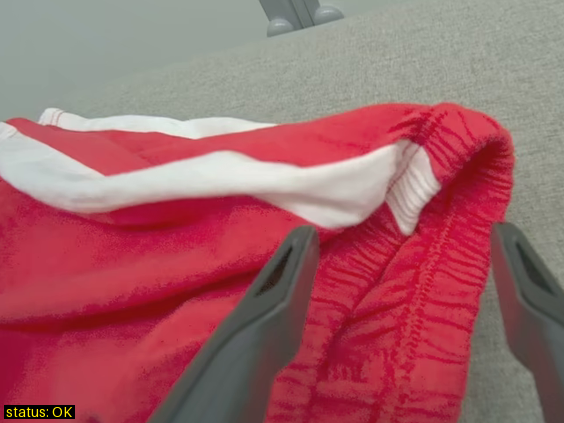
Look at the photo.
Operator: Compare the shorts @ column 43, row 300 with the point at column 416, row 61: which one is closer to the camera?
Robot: That's the shorts @ column 43, row 300.
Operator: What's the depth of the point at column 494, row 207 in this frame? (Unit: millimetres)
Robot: That's 119mm.
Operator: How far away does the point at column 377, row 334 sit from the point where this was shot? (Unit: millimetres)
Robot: 117mm or so.
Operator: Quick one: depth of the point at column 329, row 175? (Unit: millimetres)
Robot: 120mm, roughly.
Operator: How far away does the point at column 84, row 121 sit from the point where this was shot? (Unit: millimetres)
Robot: The camera is 281mm from the point at column 84, row 121.
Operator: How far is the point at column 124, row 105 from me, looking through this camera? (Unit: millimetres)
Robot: Its depth is about 311mm.
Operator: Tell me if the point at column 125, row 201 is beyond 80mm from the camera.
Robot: Yes.
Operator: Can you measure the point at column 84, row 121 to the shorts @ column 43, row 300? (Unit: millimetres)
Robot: I get 163mm.
